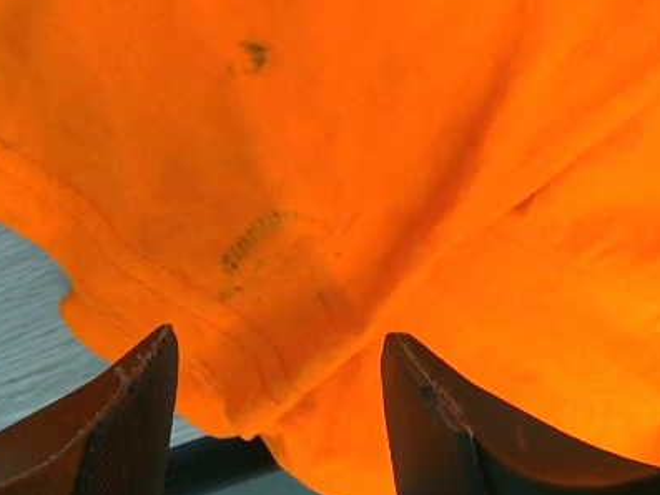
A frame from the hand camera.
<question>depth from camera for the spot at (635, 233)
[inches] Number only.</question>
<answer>7.1</answer>
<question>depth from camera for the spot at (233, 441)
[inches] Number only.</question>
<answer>8.0</answer>
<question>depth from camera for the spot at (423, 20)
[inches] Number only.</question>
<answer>6.3</answer>
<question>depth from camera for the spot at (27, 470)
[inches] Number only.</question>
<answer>2.8</answer>
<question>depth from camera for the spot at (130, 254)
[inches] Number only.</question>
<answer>6.8</answer>
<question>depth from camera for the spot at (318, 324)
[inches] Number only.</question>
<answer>7.0</answer>
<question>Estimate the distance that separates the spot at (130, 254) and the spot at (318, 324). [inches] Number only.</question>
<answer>2.1</answer>
